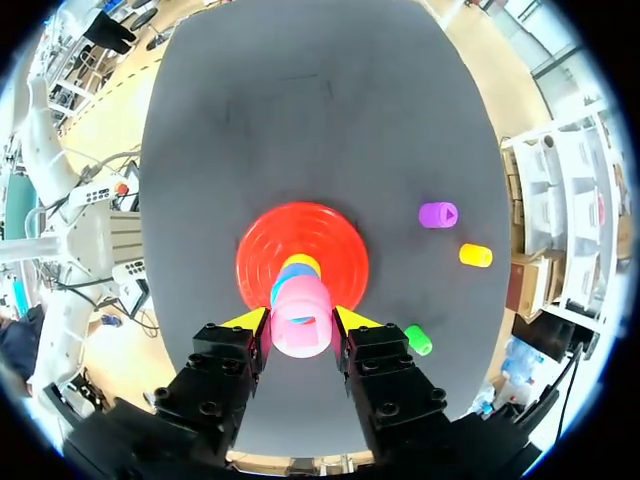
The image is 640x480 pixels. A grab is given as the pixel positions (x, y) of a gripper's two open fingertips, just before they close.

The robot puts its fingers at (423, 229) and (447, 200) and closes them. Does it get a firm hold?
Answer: Yes

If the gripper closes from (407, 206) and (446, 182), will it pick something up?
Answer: No

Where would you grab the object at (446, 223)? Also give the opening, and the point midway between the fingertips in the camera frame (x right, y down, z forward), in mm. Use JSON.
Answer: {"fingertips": [[434, 196], [436, 234]], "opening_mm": 53, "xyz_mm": [173, -25, 250]}

